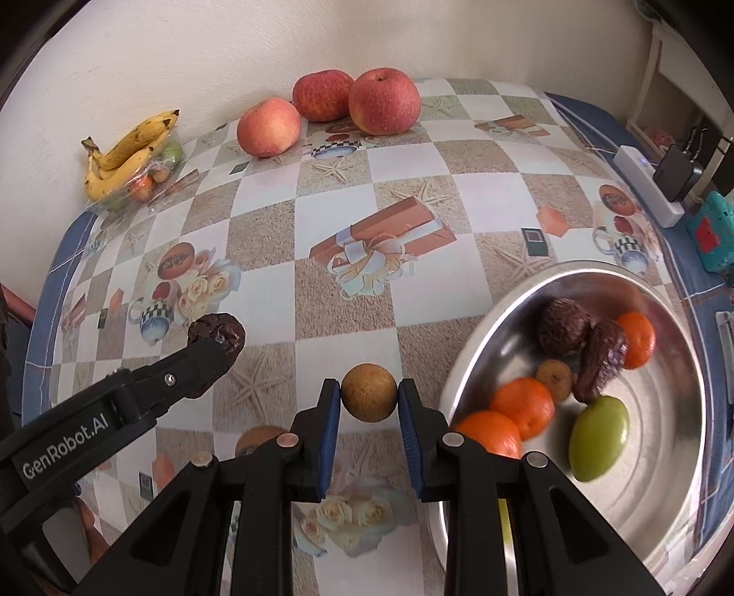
depth reading for the small round tan fruit at pixel [369, 392] (centimetres): 11.1
the oranges at pixel [523, 408] camera range (centimetres): 11.9
the point at [191, 233] depth value (centimetres): 23.5
the point at [389, 479] distance to camera (centimetres): 14.1
3D dist the oranges at pixel [523, 408] to the small round tan fruit at pixel [369, 392] (centimetres): 7.9
the point at [438, 368] camera range (centimetres): 16.2
distance between the point at [410, 260] and the point at [389, 479] (centimetres): 14.0
